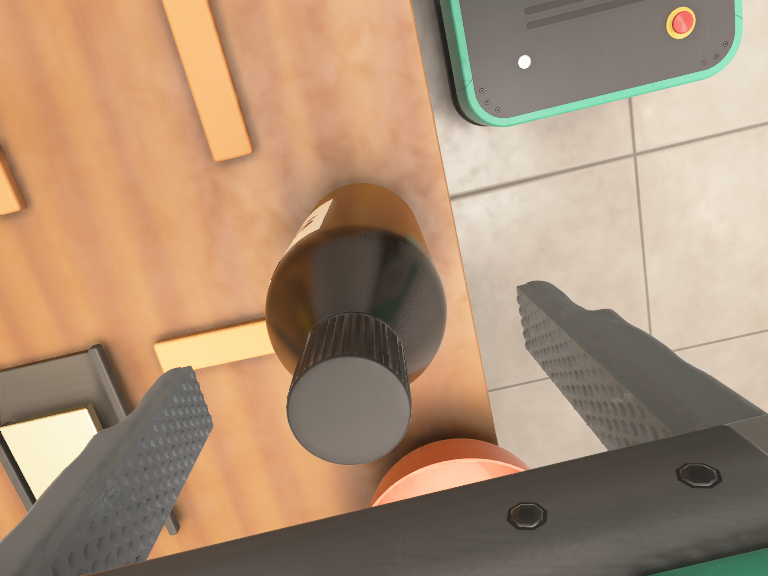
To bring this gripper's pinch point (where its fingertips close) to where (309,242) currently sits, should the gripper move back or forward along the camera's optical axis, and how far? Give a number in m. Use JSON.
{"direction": "forward", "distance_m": 0.065}

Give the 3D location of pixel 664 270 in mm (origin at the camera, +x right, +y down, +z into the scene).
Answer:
(664, -41, 1281)

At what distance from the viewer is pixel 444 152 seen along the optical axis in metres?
1.188

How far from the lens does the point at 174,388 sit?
0.540ft

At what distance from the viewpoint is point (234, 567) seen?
68 mm

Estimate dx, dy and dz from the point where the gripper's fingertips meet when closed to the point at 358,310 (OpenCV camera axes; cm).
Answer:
(-0.2, -1.5, 2.9)

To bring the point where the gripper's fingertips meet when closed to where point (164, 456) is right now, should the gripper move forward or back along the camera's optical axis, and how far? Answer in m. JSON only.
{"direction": "back", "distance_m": 0.036}

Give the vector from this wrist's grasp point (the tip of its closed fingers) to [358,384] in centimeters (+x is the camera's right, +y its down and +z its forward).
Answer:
(-0.1, 0.8, -0.8)

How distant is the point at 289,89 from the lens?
0.392 meters

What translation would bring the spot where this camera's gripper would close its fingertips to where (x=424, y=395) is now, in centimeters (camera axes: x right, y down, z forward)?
(4.3, 7.0, 28.7)

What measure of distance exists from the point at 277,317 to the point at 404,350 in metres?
0.062

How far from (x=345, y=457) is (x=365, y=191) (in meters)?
0.217

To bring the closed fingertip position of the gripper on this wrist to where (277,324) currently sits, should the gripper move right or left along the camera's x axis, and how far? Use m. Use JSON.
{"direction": "left", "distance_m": 0.040}

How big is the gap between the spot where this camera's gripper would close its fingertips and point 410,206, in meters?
0.253

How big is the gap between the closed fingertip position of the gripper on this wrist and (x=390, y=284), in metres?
0.052

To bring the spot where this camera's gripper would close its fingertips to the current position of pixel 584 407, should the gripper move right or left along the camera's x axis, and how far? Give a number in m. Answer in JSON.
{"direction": "right", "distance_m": 0.057}

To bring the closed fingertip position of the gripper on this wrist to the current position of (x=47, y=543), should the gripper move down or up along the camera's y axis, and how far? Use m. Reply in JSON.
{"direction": "down", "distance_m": 0.025}

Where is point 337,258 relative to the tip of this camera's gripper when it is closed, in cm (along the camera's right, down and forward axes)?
(-1.3, -3.6, 5.1)

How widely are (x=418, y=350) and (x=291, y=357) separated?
0.180 ft

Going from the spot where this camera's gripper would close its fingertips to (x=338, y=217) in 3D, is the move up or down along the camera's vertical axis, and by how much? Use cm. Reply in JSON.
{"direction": "up", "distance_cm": 6.0}
